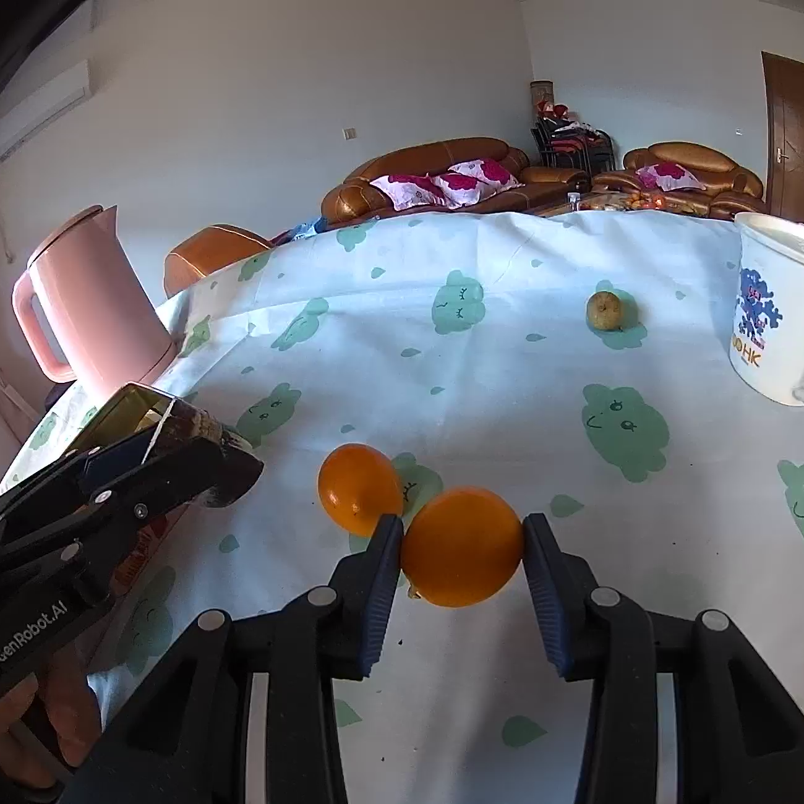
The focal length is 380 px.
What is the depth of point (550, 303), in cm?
27.1
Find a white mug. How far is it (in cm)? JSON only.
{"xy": [769, 353], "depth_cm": 16.0}
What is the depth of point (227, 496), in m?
0.128
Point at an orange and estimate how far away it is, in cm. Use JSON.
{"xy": [463, 542], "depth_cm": 10.6}
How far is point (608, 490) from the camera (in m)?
0.153
